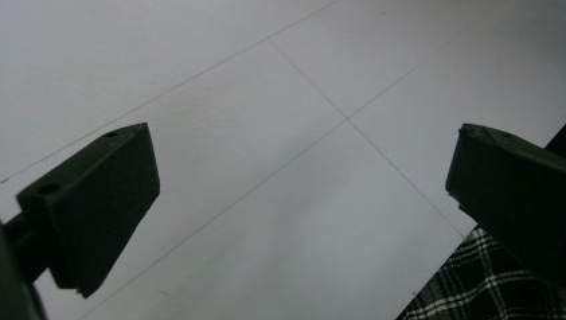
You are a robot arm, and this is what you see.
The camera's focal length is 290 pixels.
How far does the point at (299, 135) lie from the point of view of this shot? Roughly is fine.
Roughly 0.20 m
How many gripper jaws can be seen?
There are two gripper jaws.
Looking at this photo, what's the depth of the point at (483, 287)? Roughly is fine.
Roughly 0.17 m
Could you estimate how far the point at (218, 170) is from the camera? Roughly is fine.
Roughly 0.18 m
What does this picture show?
It shows an open, dark gripper over a mostly bare, pale surface with thin lines on it, with some plaid cloth at the lower right.
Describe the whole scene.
The camera looks past two dark gripper jaws, held apart, at a pale surface marked with thin, straight lines. Nothing is held between the jaws. Black and white plaid fabric shows in the lower right corner.
